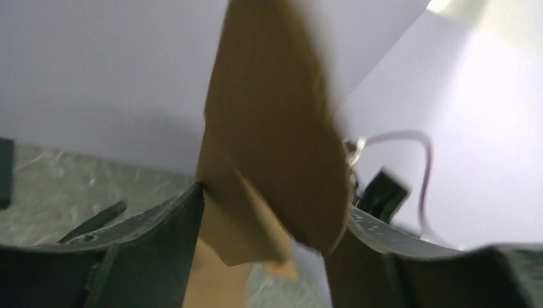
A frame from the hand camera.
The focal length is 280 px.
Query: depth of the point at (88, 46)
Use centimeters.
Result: Around 52.3 centimeters.
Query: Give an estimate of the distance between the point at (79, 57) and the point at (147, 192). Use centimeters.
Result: I'd say 33.6 centimeters.
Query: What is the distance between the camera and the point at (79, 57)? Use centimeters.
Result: Close to 52.8 centimeters.
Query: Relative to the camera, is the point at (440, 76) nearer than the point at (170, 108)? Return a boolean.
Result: False
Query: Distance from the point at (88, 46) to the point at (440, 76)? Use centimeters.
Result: My estimate is 91.0 centimeters.
